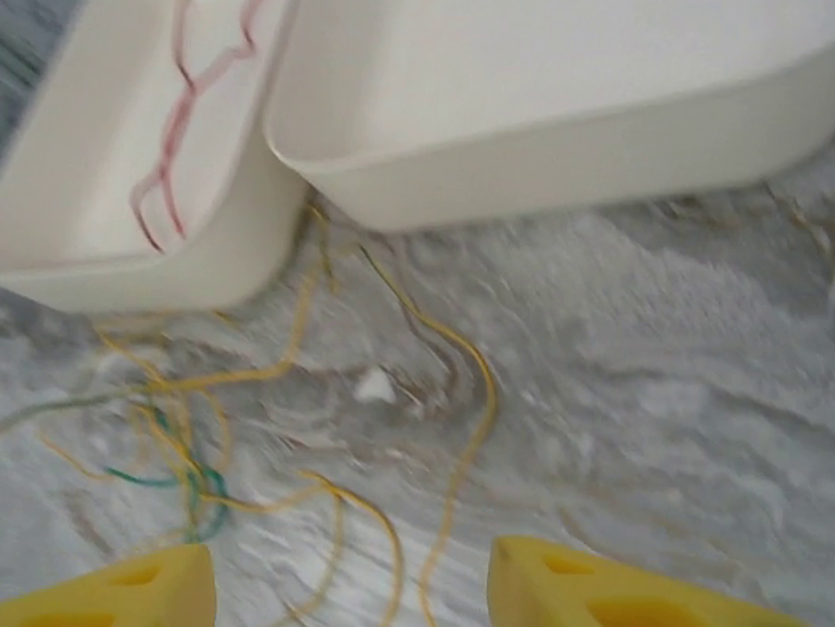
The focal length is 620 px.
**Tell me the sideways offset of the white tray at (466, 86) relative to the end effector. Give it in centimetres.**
The left/right displacement of the white tray at (466, 86) relative to the tool tip is 7.1 centimetres right.

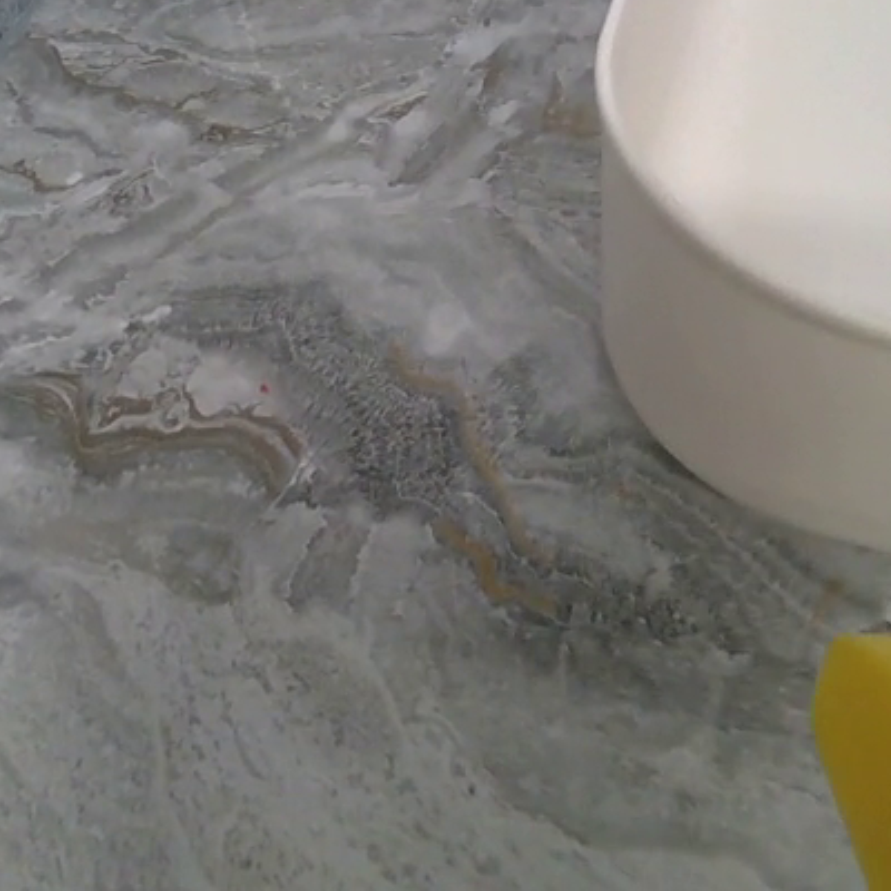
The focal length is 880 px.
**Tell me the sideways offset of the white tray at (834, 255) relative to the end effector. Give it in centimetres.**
The left/right displacement of the white tray at (834, 255) relative to the tool tip is 10.4 centimetres right.

